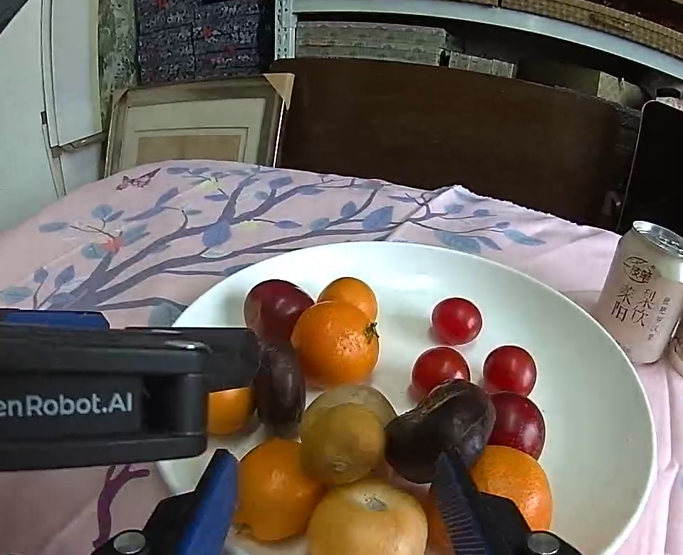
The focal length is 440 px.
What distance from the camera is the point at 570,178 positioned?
0.921 metres

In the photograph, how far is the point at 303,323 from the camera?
0.212 m

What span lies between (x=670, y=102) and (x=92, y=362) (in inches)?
47.33

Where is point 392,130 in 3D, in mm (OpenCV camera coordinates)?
(125, -367, 1046)

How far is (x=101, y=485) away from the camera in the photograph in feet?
0.546

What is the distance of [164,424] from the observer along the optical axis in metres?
0.066

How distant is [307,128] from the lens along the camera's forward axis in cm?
111.6

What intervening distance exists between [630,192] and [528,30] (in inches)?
17.17

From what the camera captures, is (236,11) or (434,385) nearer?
(434,385)

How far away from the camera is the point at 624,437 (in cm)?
17.3

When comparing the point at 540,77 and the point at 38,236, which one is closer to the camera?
the point at 38,236

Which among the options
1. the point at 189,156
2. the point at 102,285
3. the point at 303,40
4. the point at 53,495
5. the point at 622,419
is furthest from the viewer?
the point at 189,156

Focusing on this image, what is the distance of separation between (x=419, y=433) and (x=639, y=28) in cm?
109.2

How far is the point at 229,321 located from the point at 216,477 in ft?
0.539

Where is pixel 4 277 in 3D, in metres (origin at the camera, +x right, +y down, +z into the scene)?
(-0.321, -0.014, 0.331)

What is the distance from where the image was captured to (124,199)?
494 mm

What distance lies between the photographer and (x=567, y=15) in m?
0.783

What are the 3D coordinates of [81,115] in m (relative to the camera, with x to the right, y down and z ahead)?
(-0.845, -0.574, 1.205)

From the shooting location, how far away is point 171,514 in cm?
8.0

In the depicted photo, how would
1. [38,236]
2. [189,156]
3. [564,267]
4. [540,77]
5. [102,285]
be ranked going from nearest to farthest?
[102,285]
[564,267]
[38,236]
[540,77]
[189,156]

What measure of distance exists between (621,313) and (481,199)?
0.275 m

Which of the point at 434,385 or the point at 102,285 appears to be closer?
the point at 434,385

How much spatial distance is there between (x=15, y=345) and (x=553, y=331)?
27.4 cm
